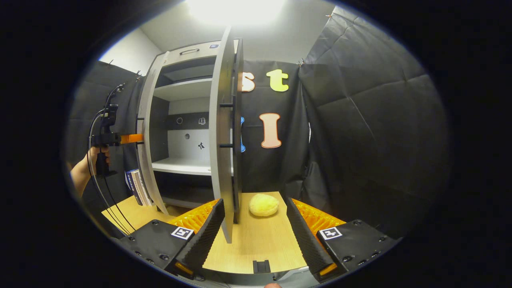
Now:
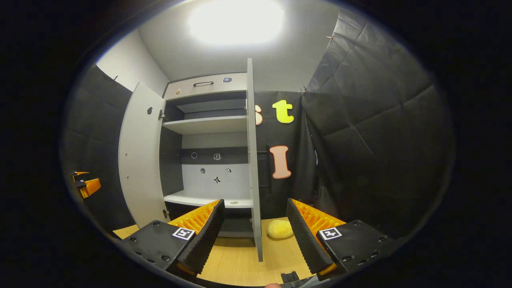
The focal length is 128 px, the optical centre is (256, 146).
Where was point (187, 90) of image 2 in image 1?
[173, 58]
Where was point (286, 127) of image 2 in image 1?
[279, 95]
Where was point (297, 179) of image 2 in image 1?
[287, 150]
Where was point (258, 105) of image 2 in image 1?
[251, 73]
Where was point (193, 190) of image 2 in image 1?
[178, 157]
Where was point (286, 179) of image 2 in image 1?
[275, 149]
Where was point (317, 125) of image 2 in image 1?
[312, 95]
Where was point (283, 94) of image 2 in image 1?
[280, 64]
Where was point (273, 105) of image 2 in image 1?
[267, 74]
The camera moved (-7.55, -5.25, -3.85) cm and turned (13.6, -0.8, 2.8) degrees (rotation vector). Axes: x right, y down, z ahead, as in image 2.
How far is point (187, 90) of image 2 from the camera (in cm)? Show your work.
Match in image 1: (173, 58)
Lens distortion: too large to triangulate
Depth ≈ 54.4 cm
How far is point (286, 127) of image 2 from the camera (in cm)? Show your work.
Match in image 1: (279, 95)
Lens distortion: too large to triangulate
Depth ≈ 115.2 cm
